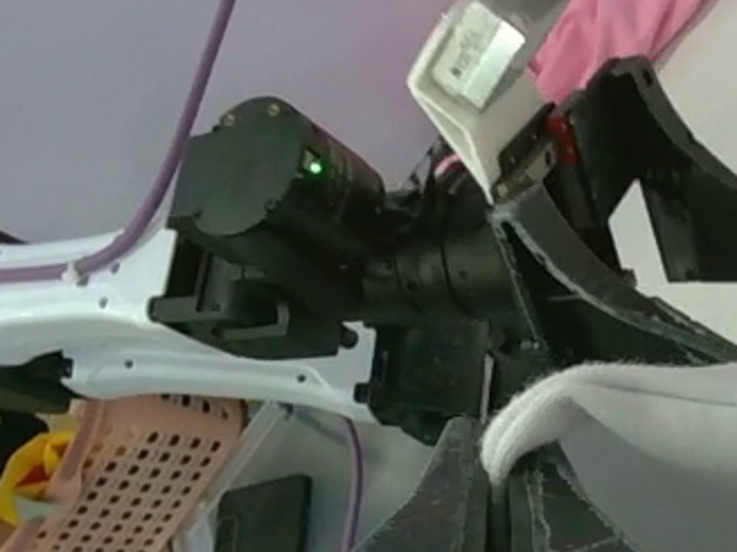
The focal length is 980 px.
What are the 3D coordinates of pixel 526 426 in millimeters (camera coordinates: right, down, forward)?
(21, 20, 126)

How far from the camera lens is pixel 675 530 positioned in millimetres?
144

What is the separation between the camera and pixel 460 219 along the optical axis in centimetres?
38.2

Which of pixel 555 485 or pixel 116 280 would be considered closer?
pixel 555 485

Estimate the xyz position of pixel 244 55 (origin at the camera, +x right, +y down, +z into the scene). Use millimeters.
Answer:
(-96, -178, 821)

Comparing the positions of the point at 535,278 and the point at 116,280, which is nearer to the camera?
the point at 535,278

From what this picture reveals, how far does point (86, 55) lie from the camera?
2.595 feet

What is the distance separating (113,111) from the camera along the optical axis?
0.824 m

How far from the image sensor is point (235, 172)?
0.375 metres

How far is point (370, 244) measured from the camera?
0.398m

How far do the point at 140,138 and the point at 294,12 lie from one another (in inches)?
6.49

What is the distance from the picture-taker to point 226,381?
61.8cm

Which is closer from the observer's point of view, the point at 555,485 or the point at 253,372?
the point at 555,485

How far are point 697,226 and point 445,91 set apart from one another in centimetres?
13.3

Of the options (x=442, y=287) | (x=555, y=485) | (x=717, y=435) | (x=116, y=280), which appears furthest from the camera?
(x=116, y=280)

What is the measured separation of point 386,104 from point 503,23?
1.861ft

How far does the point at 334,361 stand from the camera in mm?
591

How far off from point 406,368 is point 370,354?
0.023 m

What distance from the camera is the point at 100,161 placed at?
33.44 inches

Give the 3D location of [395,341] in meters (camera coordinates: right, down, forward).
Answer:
(0.018, 0.040, 0.599)

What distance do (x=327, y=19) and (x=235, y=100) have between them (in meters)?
0.103

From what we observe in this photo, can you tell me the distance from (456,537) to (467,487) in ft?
0.053

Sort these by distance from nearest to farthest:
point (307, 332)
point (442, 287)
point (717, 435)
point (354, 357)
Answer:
point (717, 435)
point (442, 287)
point (307, 332)
point (354, 357)
